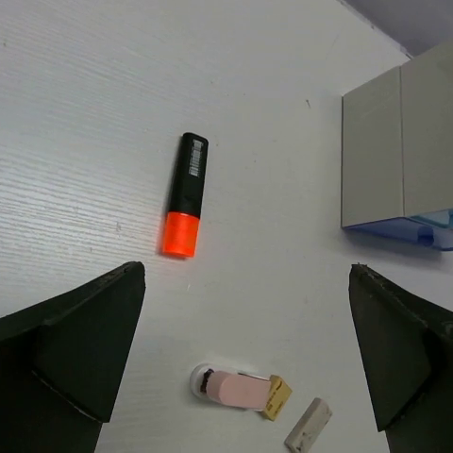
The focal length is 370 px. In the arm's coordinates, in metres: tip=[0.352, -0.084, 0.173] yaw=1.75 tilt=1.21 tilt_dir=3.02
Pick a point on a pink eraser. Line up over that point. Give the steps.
Pink eraser: pixel (237, 391)
Where the gripper would land: (118, 289)
Gap right in the picture ≈ 0.083 m
Gap up in the picture ≈ -0.074 m
Picture right, in the arm's axes = (cos(yaw), sin(yaw)) = (cos(1.75), sin(1.75)) = (-0.178, 0.984)
Picture up, in the arm's axes = (-sin(yaw), cos(yaw)) = (-0.984, -0.178)
Move = gap right · picture right + gap up · picture up = 0.083 · (-0.178, 0.984) + (-0.074) · (-0.984, -0.178) = (0.058, 0.095) m
New position = tip + move = (0.352, -0.084) + (0.058, 0.095) = (0.410, 0.011) m
Length of the move = √(0.058² + 0.095²) = 0.111 m
Lined up to begin with (within 0.02 m)? 0.111 ≥ 0.02, so no
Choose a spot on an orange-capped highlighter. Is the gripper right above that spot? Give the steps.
Orange-capped highlighter: pixel (182, 222)
Where the gripper would land: (118, 289)
Gap right in the picture ≈ 0.040 m
Gap up in the picture ≈ 0.054 m
Picture right, in the arm's axes = (cos(yaw), sin(yaw)) = (cos(1.75), sin(1.75)) = (-0.178, 0.984)
Picture up, in the arm's axes = (-sin(yaw), cos(yaw)) = (-0.984, -0.178)
Move = gap right · picture right + gap up · picture up = 0.040 · (-0.178, 0.984) + 0.054 · (-0.984, -0.178) = (-0.060, 0.030) m
New position = tip + move = (0.352, -0.084) + (-0.060, 0.030) = (0.292, -0.054) m
Length of the move = √((-0.060)² + 0.030²) = 0.067 m
Lined up (within 0.02 m)? 0.067 ≥ 0.02, so no
